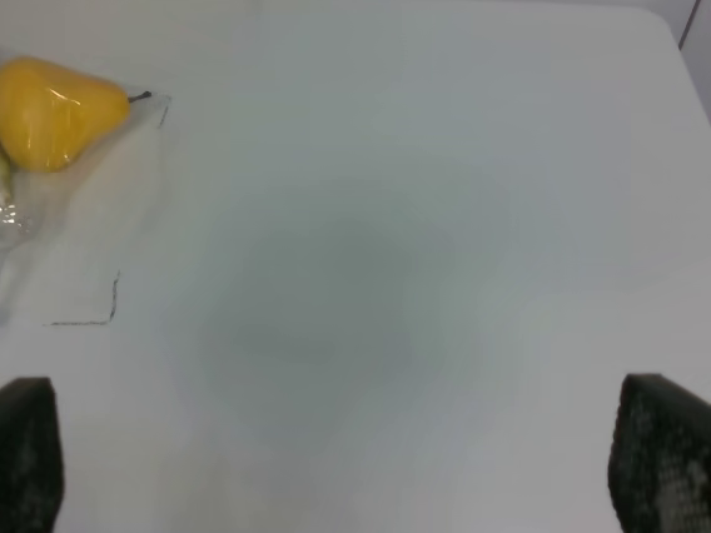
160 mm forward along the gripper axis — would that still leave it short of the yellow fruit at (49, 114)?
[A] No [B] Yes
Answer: B
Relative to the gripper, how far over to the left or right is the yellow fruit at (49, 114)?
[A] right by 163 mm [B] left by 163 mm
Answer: B
